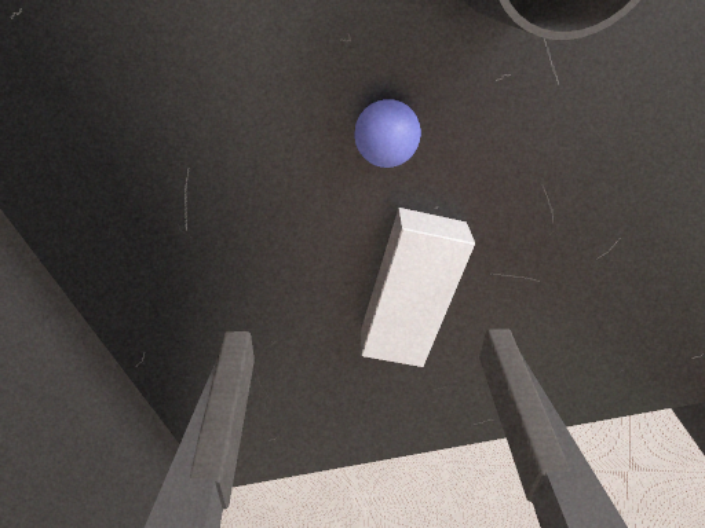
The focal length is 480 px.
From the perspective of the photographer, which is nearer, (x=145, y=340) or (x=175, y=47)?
(x=175, y=47)

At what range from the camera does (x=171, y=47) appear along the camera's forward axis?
0.927ft

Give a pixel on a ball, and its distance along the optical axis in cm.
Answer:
(387, 134), 26.9 cm

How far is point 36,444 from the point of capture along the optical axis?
380 millimetres

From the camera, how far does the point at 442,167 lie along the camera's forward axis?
0.320 meters

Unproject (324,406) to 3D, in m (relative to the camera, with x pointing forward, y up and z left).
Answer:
(0.444, -0.133, 0.026)

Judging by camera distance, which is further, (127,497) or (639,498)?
(639,498)

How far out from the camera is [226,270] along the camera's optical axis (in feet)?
1.199

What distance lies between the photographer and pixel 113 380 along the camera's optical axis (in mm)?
482

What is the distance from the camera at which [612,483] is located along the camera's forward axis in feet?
6.645

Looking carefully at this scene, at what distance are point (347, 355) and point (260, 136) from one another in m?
0.198

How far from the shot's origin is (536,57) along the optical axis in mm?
283

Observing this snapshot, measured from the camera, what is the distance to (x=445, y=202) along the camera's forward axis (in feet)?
1.095

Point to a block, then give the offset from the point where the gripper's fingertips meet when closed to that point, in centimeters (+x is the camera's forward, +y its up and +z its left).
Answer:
(415, 286), offset (20.1, 0.6, -3.9)

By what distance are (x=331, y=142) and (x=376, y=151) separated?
4.8cm

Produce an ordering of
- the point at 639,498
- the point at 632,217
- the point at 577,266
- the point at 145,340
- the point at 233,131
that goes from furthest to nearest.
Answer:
the point at 639,498 → the point at 145,340 → the point at 577,266 → the point at 632,217 → the point at 233,131

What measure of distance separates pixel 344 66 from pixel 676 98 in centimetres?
20.6

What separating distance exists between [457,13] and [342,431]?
0.367 meters

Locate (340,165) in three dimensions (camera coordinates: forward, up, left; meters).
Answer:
(0.320, 0.066, 0.008)
